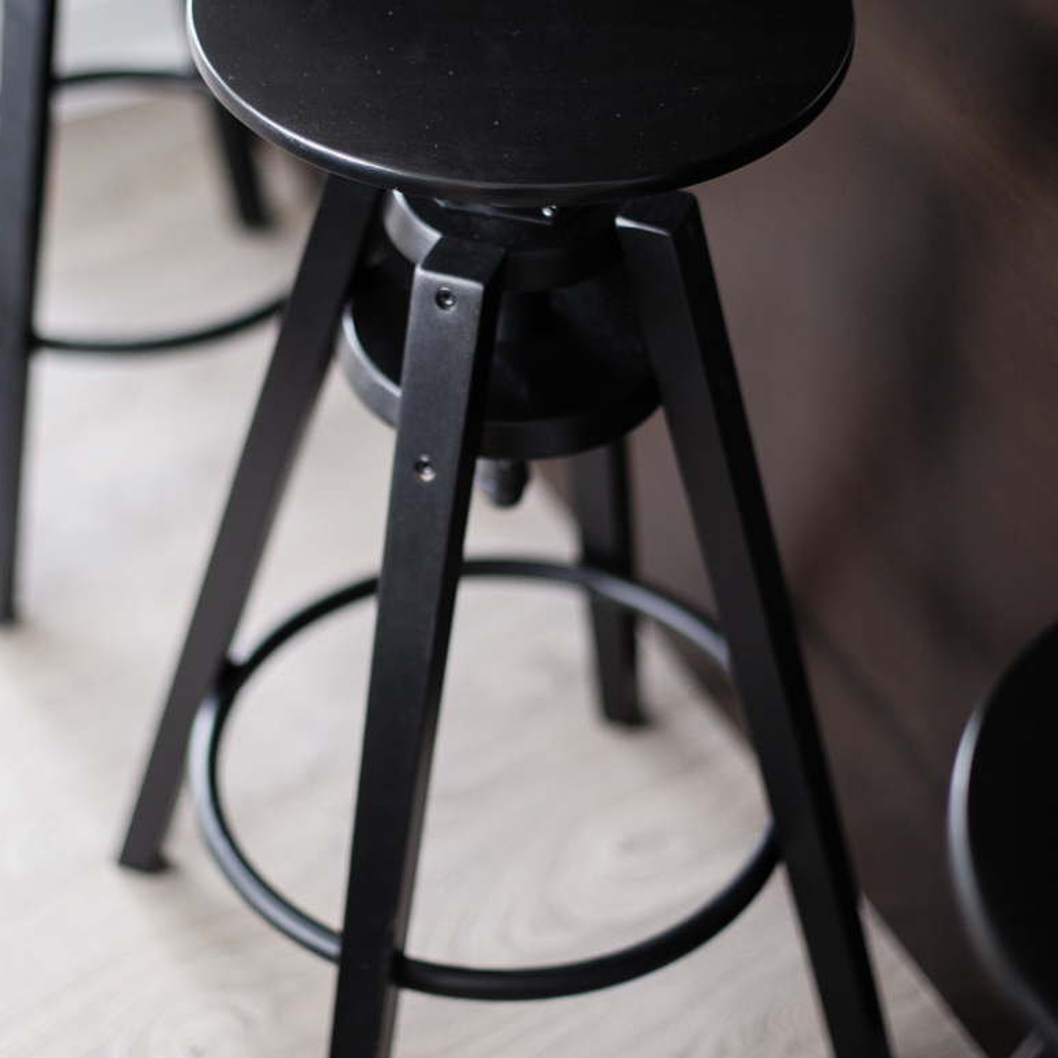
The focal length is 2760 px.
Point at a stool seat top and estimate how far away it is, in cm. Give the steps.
Location: (520, 19)
Edges: (188, 7), (851, 31)
Apparent size = √((851 − 188)² + (31 − 7)²) = 663 px
Actual size ≈ 29.8 cm
Depth = focal length × actual size / apparent size = 2760 × 29.8 / 663 = 124.1 cm
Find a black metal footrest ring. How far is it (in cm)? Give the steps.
Location: (447, 970)
Edges: (188, 757), (778, 855)
Apparent size = √((778 − 188)² + (855 − 757)²) = 598 px
Actual size ≈ 32.2 cm
Depth = focal length × actual size / apparent size = 2760 × 32.2 / 598 = 148.6 cm
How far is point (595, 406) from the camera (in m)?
1.357
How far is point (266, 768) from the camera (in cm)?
183.7
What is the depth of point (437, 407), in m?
1.270
